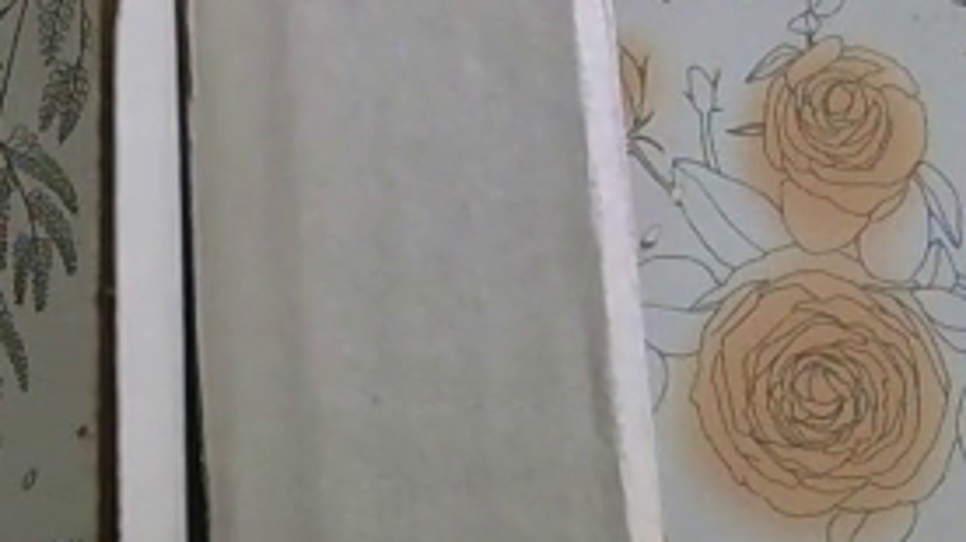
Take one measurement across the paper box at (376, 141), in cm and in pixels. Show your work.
True size ≈ 2.4 cm
Edge pixels: (195, 150), (621, 129)
Apparent size = √((621 − 195)² + (150 − 129)²) = 427 px
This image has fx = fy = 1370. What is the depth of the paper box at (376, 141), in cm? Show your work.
Distance = focal length × true size ÷ apparent size = 1370 × 2.4 ÷ 427 = 7.7 cm
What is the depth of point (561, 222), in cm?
7.5
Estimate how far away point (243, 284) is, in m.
0.073
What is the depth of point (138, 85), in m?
0.072
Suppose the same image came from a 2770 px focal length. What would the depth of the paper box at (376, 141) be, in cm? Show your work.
Distance = focal length × true size ÷ apparent size = 2770 × 2.4 ÷ 427 = 15.6 cm
